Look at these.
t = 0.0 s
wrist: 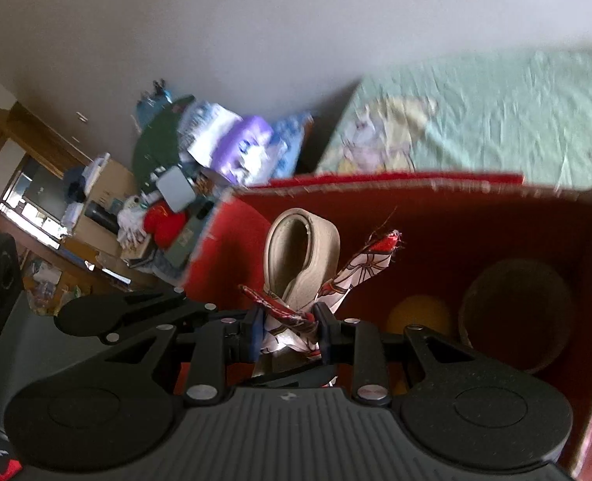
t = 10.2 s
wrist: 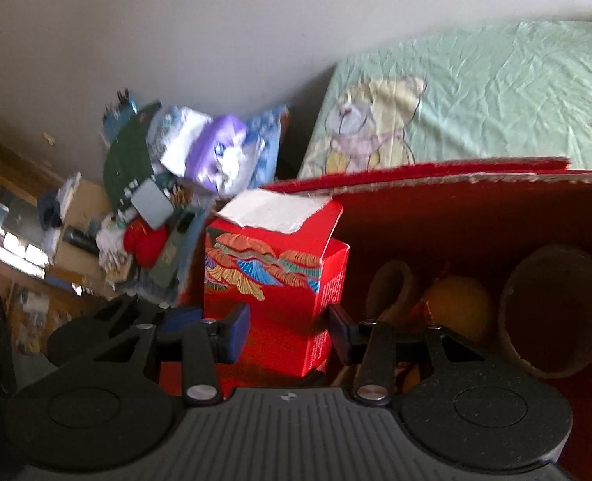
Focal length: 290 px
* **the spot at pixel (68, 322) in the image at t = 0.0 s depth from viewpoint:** 11.9 cm
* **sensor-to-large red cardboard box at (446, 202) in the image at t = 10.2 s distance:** 13.5 cm
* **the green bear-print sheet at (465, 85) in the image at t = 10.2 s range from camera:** 28.1 cm
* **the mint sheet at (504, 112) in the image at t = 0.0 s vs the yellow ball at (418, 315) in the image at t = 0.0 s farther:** the mint sheet
